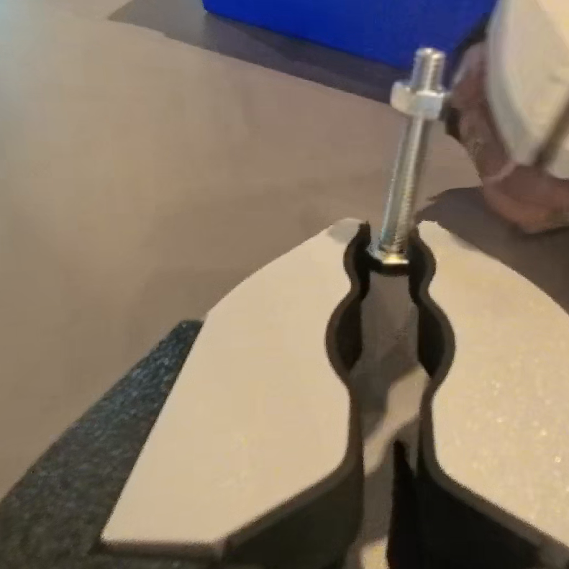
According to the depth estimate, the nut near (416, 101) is 99 mm from the camera.
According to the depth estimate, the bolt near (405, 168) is 108 mm from the camera.
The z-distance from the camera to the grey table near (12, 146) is 267 mm.
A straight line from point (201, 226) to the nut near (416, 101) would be 151 mm long.
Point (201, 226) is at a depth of 240 mm.
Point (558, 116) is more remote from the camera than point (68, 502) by 22 mm.
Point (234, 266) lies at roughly 227 mm from the camera.
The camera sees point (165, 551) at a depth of 67 mm.
